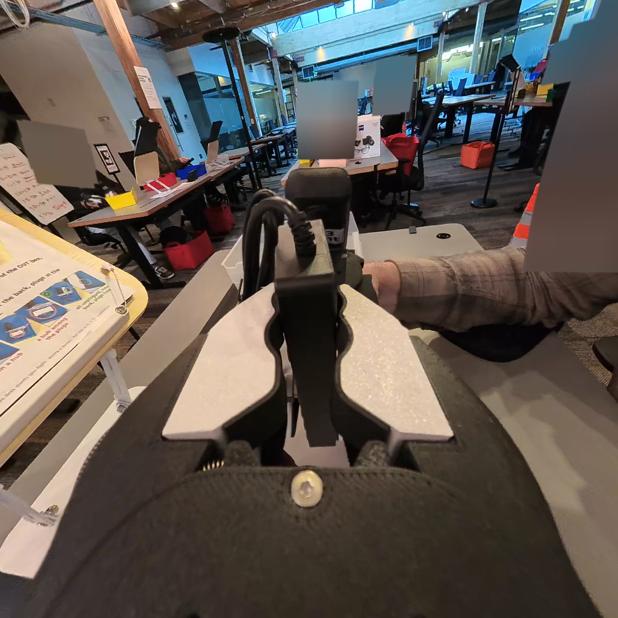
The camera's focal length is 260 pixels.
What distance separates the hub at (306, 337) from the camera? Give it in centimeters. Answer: 11.2
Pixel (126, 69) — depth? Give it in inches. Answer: 130.7
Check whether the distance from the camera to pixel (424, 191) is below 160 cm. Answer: No
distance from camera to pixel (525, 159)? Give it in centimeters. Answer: 349.4
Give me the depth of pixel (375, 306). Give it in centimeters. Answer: 10.8
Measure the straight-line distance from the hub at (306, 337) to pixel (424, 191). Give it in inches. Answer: 156.0
